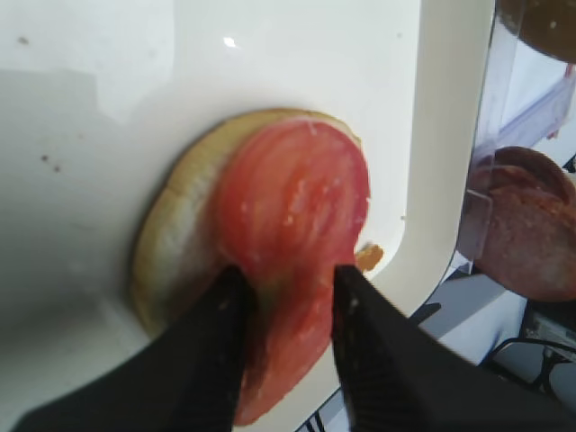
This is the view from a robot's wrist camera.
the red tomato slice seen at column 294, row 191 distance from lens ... 0.111m
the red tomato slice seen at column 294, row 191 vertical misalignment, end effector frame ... Up by 0.031m
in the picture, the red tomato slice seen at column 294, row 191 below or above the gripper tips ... Above
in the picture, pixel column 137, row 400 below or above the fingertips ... Below
